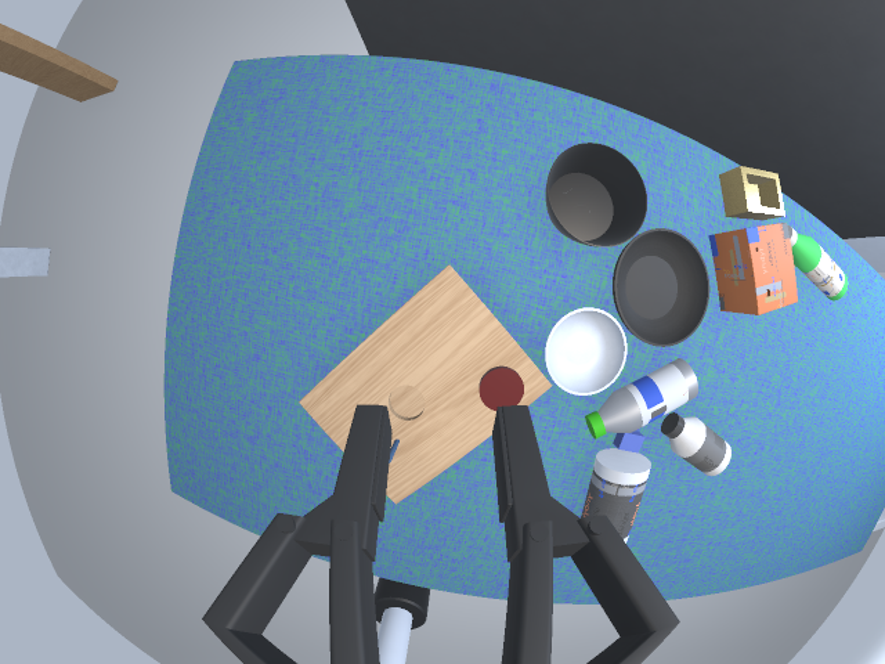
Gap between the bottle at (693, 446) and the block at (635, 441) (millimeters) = 22
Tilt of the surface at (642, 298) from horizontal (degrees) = 0
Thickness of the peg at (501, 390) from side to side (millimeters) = 43
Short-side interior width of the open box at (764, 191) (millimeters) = 41
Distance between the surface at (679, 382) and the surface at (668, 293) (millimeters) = 108
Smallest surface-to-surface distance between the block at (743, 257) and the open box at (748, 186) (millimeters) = 14
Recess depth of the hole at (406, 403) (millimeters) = 9
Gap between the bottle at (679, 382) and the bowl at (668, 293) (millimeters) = 23
